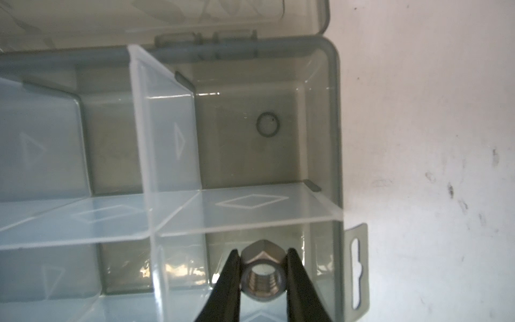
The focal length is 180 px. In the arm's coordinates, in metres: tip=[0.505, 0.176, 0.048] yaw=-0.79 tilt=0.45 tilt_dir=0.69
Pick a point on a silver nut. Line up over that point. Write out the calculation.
Silver nut: pixel (263, 275)
Spot straight below the gripper: (260, 262)
Offset right in the picture ≈ 0.001 m
Offset up in the picture ≈ -0.004 m
Picture right, in the arm's axes = (cos(yaw), sin(yaw)) = (cos(-0.79), sin(-0.79)) = (0.704, -0.710)
Picture up, in the arm's axes = (-sin(yaw), cos(yaw)) = (0.710, 0.704)
Move = offset right × picture right + offset up × picture up = 0.001 × (0.704, -0.710) + (-0.004) × (0.710, 0.704) = (-0.002, -0.004) m
New position = tip + move = (0.505, 0.176) + (-0.002, -0.004) = (0.503, 0.172) m
Length of the move = √((-0.002)² + (-0.004)²) = 0.004 m
Lined up before the move (within 0.02 m)? 0.004 < 0.02, so yes
